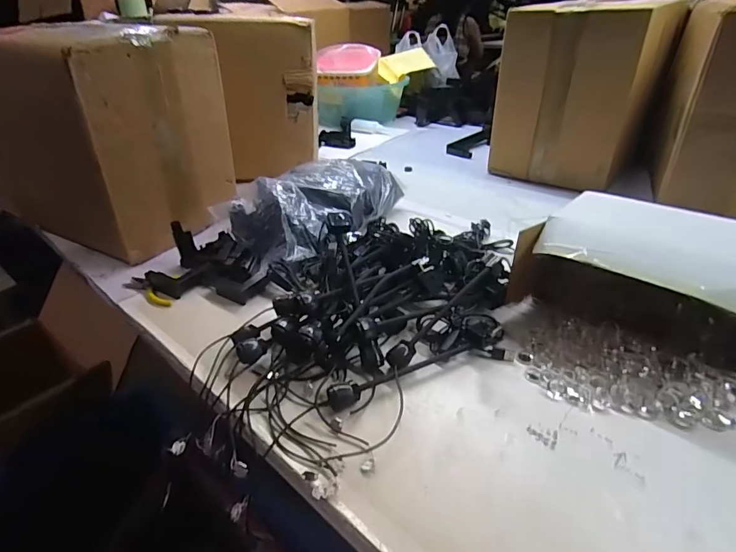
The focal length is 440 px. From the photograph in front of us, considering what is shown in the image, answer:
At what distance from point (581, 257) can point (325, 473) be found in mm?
370

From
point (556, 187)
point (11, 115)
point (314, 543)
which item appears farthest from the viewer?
point (556, 187)

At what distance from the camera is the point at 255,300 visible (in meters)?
0.665

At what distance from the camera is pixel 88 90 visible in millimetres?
605

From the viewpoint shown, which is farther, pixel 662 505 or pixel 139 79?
pixel 139 79

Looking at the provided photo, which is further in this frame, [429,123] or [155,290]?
[429,123]

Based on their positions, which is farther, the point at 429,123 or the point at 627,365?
the point at 429,123

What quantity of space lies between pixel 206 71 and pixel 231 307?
0.442 m

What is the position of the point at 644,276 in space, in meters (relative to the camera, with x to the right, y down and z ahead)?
(0.299, 0.000, 0.489)

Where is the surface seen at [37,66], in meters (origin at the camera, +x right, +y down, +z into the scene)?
(-0.550, -0.349, 0.703)

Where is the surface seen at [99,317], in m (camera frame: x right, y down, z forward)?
(-0.696, 0.108, 1.099)

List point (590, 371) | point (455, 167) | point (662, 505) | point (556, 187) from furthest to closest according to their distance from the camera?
point (455, 167), point (556, 187), point (590, 371), point (662, 505)

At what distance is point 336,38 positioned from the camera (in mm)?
1707

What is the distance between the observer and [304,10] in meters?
1.622

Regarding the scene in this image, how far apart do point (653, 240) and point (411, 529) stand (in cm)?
50.7

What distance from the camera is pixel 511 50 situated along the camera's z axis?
93.5cm

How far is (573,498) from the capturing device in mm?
391

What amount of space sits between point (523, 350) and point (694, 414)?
0.173 m

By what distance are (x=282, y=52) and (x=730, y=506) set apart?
1.012 m

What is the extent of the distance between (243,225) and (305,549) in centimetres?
52.3

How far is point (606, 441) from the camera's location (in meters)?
0.441

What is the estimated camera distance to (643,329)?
0.600 metres

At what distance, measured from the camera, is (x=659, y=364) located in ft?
1.685
